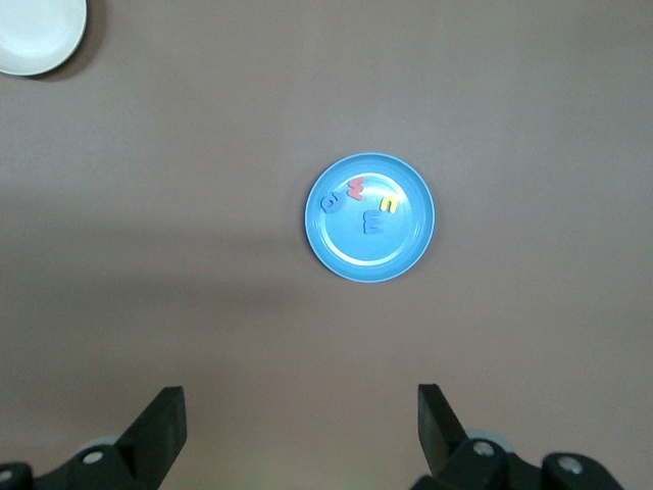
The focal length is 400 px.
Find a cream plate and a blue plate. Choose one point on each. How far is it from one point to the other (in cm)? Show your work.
Cream plate: pixel (36, 31), depth ≈ 56.6 cm
Blue plate: pixel (380, 258), depth ≈ 62.4 cm
Offset across the image ≈ 60.2 cm
Depth offset = 62.4 - 56.6 = 5.8 cm
Distance = √(offset across the image² + depth offset²) = √(60.2² + 5.8²) = 60.5 cm
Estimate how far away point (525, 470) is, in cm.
10.3
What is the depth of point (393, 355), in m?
0.66
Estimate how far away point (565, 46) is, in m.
0.58
